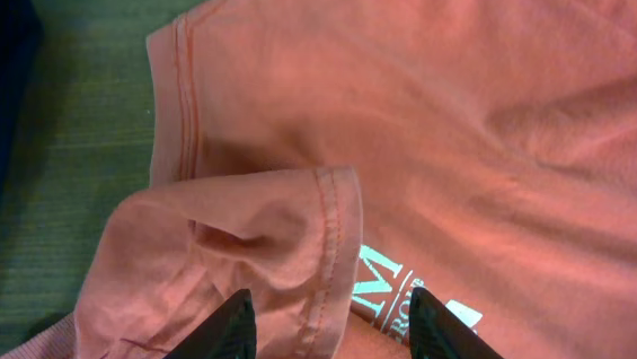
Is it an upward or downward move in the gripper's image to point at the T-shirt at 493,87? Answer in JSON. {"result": "up"}
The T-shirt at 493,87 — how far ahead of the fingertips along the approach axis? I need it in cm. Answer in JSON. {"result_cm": 10.1}
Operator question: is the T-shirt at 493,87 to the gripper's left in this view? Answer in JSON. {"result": false}
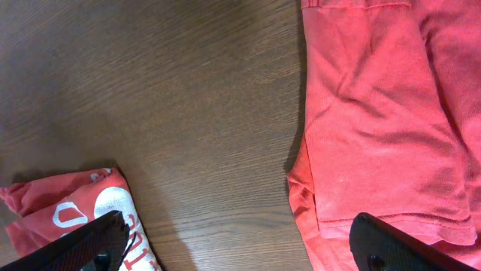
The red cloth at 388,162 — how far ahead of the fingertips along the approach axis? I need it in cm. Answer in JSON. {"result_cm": 9.4}
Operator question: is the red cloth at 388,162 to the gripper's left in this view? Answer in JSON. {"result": false}
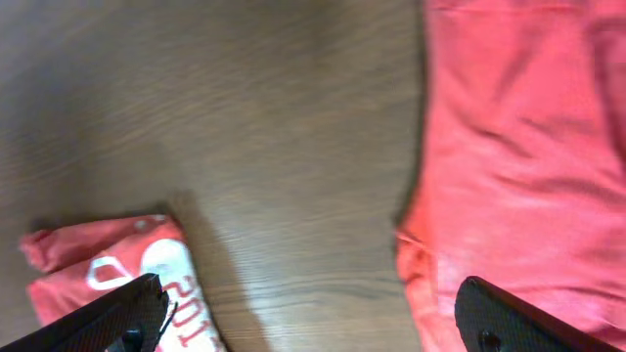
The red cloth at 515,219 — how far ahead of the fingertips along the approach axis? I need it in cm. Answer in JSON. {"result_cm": 9.0}
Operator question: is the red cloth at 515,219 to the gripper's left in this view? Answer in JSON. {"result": false}
